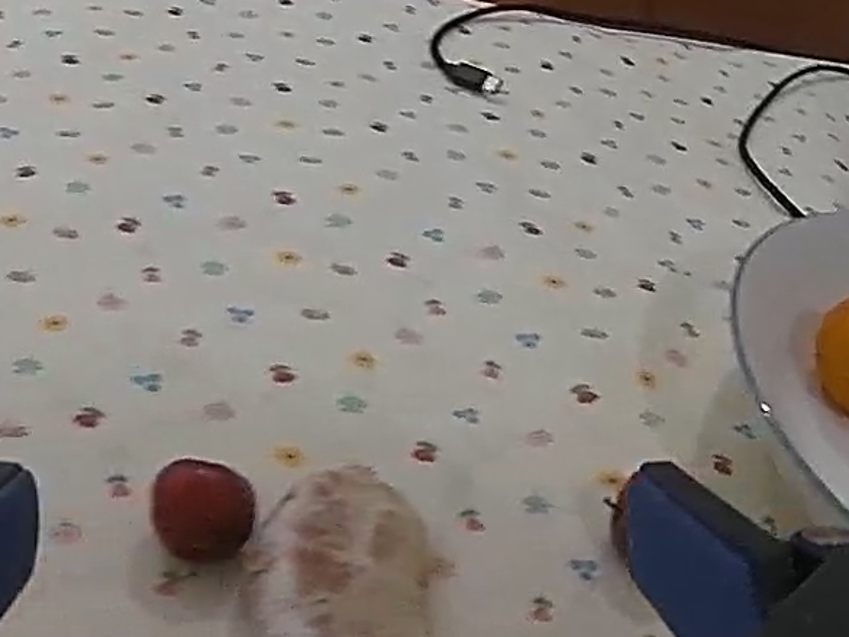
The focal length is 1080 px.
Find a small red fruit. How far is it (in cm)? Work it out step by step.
Location: (199, 507)
Edges: (151, 511), (255, 511)
Apparent span = 255 - 151 = 104 px
Actual span ~ 2.3 cm
Distance = focal length * actual span / apparent span = 1080 * 2.3 / 104 = 23.9 cm
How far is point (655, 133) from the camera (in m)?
0.470
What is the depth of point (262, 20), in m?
0.491
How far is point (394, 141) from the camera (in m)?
0.417
